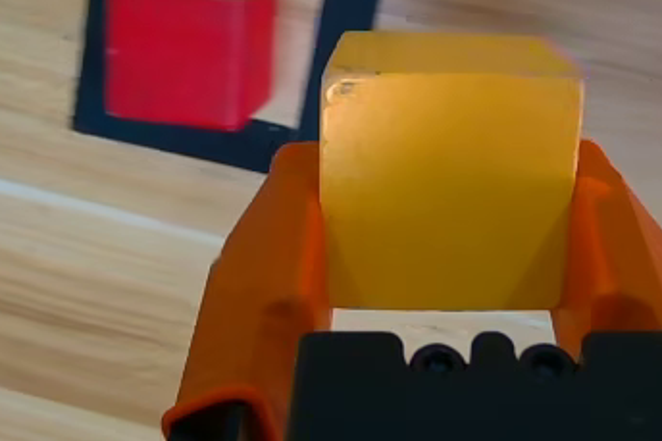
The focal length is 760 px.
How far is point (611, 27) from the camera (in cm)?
24.8
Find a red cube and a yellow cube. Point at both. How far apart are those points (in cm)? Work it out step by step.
Red cube: at (189, 41), depth ~ 22.0 cm
Yellow cube: at (451, 129), depth ~ 12.0 cm
Gap in the image plane ~ 7.5 cm
Depth gap = 22.0 - 12.0 = 10.0 cm
Distance = sqrt(gap in the image plane**2 + depth gap**2) = sqrt(7.5**2 + 10.0**2) = 12.5 cm
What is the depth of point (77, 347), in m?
0.301
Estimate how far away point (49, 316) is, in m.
0.298
